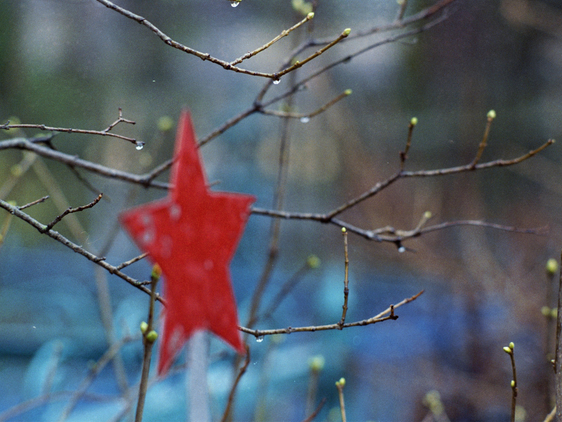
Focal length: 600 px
Q: Report the longest visible dimension of the red star near (191, 249). A rough figure will do.
A: 15cm.
Q: What is the distance between the camera and the red star near (191, 249)? A rough figure will do.
A: 34cm.
